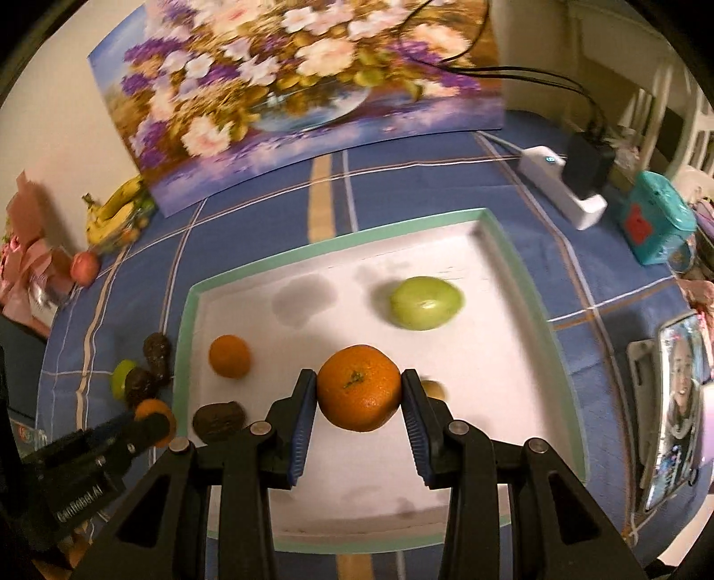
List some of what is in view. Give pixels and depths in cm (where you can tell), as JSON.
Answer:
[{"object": "power strip", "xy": [567, 191], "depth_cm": 20.7}, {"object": "dark brown fruit", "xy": [219, 420], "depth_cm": 17.4}, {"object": "phone", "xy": [678, 410]}, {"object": "teal box", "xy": [660, 222]}]

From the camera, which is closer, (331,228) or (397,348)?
(397,348)

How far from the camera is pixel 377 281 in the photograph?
0.231m

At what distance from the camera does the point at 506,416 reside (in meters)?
0.159

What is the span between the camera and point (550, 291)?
0.191 metres

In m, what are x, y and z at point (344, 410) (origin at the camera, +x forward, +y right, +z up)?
(0.103, -0.005, -0.041)

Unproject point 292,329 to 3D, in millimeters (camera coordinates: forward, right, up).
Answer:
(227, -54, -20)

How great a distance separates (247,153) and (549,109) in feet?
1.833

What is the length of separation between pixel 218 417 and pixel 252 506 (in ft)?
0.503

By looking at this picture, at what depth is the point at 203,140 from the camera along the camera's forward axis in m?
0.306

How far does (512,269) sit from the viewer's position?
0.624 ft

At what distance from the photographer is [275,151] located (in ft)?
1.117

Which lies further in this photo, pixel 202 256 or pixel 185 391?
pixel 202 256

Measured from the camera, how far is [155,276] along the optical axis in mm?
316

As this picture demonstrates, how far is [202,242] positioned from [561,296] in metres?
0.409

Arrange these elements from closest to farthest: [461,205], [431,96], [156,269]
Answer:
[461,205] < [431,96] < [156,269]

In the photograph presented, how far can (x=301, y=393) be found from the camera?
0.328 feet

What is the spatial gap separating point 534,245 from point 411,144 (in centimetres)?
21.9
